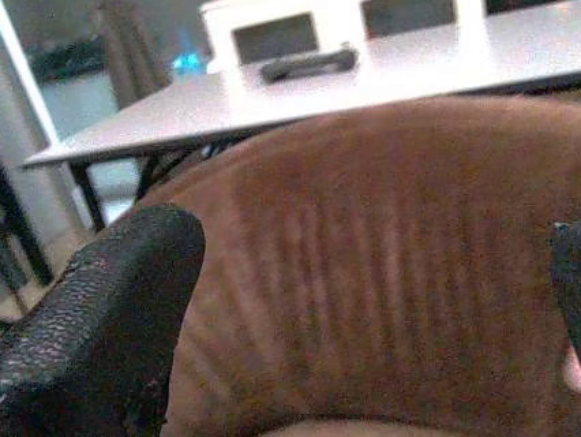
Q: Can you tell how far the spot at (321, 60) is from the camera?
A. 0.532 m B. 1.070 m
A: B
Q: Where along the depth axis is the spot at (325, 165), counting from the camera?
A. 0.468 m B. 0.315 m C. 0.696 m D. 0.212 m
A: C
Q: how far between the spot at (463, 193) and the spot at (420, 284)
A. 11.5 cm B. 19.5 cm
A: A
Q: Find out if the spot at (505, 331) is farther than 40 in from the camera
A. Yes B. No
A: B
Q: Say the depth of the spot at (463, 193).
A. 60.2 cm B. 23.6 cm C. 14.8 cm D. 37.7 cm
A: A
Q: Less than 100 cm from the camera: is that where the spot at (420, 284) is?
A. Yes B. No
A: A
